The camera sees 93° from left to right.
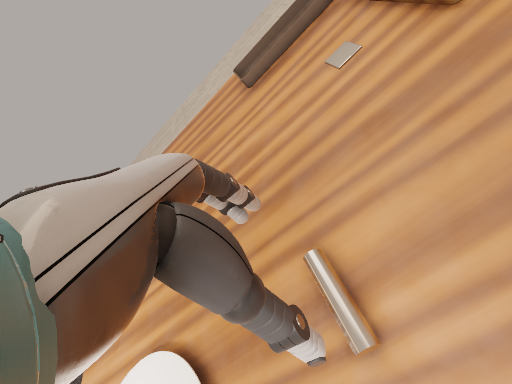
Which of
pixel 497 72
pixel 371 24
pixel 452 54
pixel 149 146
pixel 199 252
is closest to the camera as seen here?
pixel 199 252

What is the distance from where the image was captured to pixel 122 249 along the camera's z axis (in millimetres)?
61

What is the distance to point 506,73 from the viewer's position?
0.245m

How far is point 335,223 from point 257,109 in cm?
34.6

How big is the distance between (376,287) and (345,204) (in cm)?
9.8

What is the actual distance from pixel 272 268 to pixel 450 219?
0.653 feet

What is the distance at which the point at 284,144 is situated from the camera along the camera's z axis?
0.421m

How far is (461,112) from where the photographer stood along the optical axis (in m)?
0.256

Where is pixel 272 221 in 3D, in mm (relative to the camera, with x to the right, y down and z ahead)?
(24, 44, 357)

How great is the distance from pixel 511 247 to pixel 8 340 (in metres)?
0.280

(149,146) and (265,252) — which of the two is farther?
(149,146)

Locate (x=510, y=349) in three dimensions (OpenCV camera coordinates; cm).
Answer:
(17.3, 10.7, 16.4)

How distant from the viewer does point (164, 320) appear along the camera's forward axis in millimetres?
410

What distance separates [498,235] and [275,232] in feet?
0.739

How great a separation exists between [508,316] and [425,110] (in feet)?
0.709

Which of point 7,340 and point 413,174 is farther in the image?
point 413,174

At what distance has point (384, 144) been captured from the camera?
297mm

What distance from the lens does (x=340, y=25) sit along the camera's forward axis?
1.575 feet

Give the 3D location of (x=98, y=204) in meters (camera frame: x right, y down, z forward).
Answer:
(-0.042, 0.003, 0.064)

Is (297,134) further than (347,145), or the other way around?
(297,134)

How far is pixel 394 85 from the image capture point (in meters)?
0.328

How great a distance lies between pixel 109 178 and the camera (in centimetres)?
7.8

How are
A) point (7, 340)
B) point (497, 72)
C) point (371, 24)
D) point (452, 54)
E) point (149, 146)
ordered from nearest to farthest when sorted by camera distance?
point (7, 340)
point (497, 72)
point (452, 54)
point (371, 24)
point (149, 146)
